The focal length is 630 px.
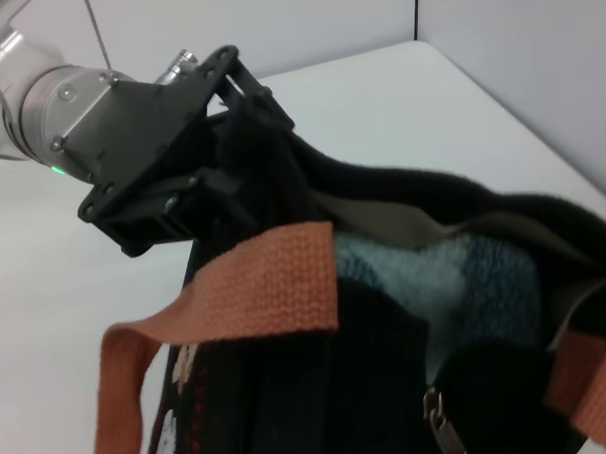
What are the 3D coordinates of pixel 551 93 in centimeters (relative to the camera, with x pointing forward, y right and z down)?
(61.4, 24.0, -12.9)

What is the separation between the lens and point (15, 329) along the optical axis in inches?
20.88

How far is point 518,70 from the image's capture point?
65.2cm

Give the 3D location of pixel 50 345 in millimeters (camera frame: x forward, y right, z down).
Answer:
(512, -202, 95)

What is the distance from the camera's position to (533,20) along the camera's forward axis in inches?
23.78

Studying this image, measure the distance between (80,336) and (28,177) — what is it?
0.26m

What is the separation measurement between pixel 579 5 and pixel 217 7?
0.40 m

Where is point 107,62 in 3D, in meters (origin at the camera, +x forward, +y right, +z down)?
(0.743, -0.227, -0.192)

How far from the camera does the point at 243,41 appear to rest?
77.7cm

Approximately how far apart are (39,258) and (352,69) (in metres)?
0.43

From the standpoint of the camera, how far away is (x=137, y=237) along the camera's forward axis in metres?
0.22

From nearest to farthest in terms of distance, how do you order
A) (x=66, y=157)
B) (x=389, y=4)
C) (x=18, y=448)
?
(x=66, y=157), (x=18, y=448), (x=389, y=4)

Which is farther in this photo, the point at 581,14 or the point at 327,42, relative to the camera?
the point at 327,42

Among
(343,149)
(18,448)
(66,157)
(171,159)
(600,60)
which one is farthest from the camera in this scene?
(343,149)

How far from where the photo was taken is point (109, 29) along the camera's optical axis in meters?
0.72

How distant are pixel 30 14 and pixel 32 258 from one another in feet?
0.90

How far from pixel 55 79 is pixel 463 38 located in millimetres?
558

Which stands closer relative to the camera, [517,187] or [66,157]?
[66,157]

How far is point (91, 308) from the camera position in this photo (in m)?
0.54

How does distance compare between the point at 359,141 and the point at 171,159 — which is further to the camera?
the point at 359,141

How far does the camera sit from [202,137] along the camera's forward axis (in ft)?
0.72

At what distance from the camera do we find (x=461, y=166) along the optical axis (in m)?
0.63

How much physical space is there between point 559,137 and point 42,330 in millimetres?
507
